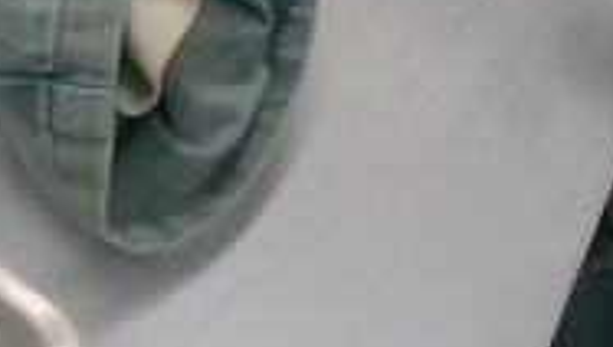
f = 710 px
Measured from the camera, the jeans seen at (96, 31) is 19.3 cm away.
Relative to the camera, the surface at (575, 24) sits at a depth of 44.8 cm.
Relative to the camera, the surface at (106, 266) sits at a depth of 23.1 cm.
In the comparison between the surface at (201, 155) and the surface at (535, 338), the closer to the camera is the surface at (201, 155).
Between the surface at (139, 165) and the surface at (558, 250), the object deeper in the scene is the surface at (558, 250).
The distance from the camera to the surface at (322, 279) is 26.1 cm.
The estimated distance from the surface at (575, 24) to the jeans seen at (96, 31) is 33.7 cm.
